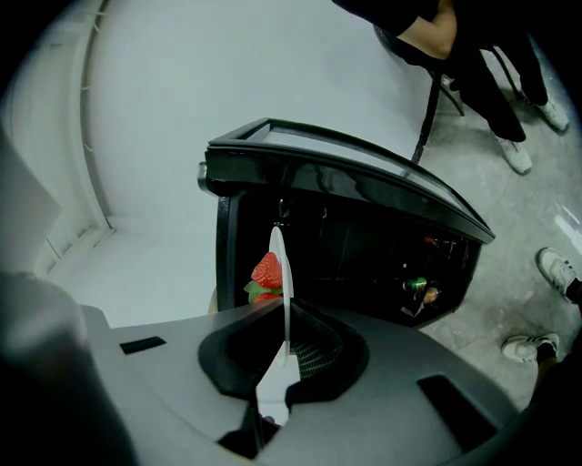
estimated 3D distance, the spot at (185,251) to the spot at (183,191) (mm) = 449
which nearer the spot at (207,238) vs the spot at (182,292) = spot at (182,292)
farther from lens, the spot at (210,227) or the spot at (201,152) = spot at (210,227)
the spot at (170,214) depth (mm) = 863
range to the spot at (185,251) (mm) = 910
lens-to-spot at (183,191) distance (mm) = 782
